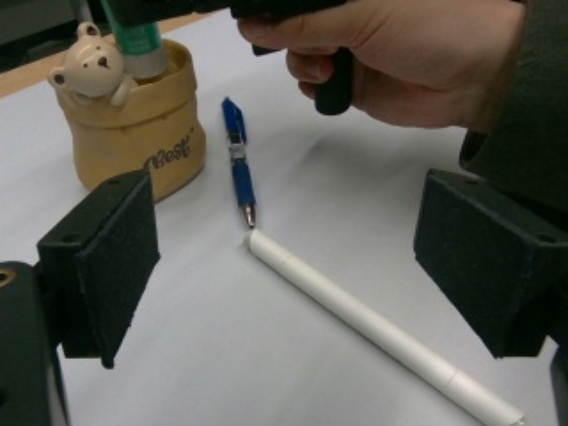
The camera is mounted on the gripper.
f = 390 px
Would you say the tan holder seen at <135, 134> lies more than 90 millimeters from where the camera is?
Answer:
Yes
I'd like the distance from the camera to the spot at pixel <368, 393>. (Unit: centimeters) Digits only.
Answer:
16.8
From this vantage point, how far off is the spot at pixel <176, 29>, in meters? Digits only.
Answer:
0.448
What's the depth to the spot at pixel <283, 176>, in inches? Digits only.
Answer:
10.5
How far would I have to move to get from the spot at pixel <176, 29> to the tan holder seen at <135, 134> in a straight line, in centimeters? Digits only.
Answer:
30.3
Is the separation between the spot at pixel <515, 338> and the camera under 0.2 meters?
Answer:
Yes
